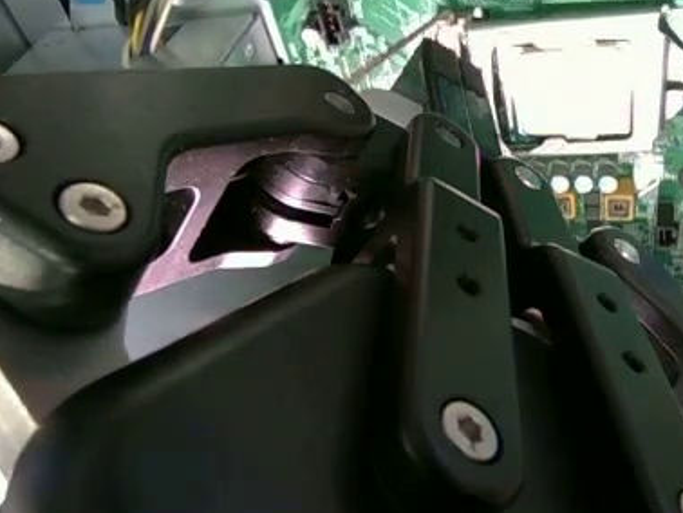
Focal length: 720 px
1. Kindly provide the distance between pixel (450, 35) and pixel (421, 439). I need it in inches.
6.2 inches
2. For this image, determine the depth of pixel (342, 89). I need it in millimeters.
122 millimeters
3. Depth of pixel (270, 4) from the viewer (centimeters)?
21.4 centimeters
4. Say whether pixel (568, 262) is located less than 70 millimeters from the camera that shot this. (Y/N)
N
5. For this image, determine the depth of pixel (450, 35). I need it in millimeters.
200 millimeters
